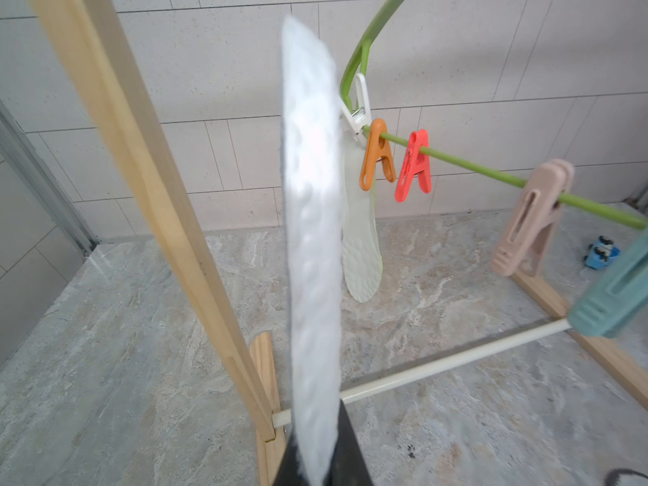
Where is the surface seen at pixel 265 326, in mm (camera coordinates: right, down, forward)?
(-85, 114, 387)

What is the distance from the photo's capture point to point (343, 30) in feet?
1.327

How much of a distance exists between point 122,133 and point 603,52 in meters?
0.666

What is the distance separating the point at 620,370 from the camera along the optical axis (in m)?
0.321

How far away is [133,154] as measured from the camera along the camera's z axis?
104mm

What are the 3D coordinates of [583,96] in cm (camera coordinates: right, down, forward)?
(44.7, -23.6, 48.2)

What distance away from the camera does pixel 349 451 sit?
6.5 cm

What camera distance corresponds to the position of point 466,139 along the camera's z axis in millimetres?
514

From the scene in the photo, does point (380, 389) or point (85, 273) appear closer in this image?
point (380, 389)

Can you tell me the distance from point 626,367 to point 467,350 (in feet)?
0.604

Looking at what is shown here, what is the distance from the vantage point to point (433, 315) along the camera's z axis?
15.30 inches

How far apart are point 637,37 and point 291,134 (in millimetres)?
676

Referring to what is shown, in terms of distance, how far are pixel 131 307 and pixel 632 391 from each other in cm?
66.8

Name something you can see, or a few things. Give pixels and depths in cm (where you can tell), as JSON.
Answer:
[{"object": "whitish bumpy insole", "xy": [314, 252]}, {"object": "small blue toy", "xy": [601, 252], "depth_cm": 45.5}]

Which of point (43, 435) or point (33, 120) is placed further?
point (33, 120)

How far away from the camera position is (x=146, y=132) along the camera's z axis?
4.18 inches

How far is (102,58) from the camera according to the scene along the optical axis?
3.44 inches

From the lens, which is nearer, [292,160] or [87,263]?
[292,160]
